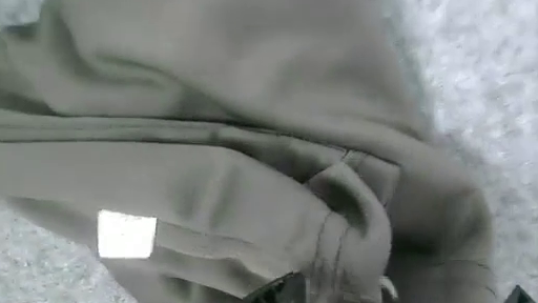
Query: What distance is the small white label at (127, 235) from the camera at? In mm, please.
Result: 156 millimetres.
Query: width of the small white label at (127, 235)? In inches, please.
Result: 0.8 inches.
